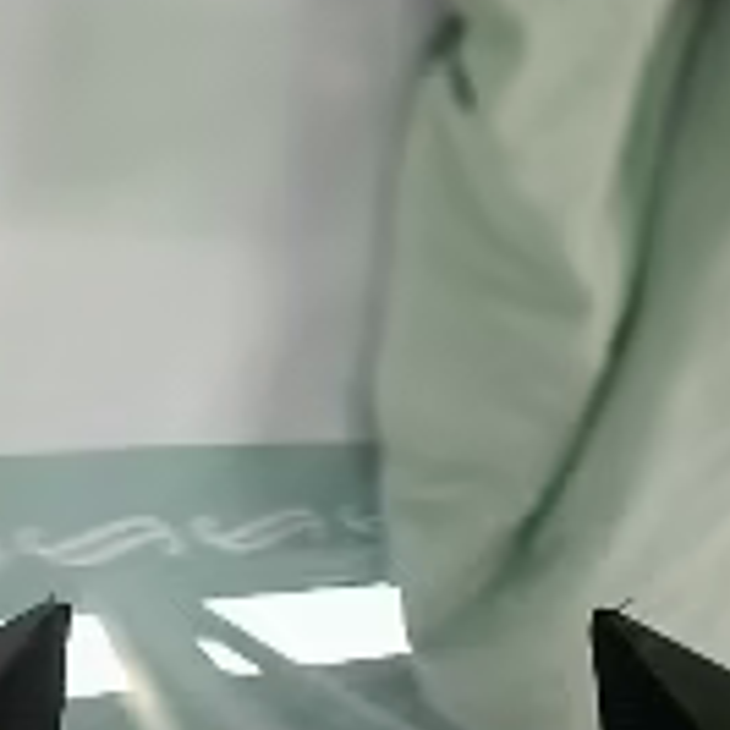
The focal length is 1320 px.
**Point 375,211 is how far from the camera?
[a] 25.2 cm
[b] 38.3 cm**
a

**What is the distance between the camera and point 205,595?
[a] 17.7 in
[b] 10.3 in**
b

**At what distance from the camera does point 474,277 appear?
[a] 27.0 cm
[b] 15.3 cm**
a

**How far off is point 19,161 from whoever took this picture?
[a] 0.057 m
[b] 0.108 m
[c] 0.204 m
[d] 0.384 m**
c

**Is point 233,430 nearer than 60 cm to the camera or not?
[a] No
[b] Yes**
b

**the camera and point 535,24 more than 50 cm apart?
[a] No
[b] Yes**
a

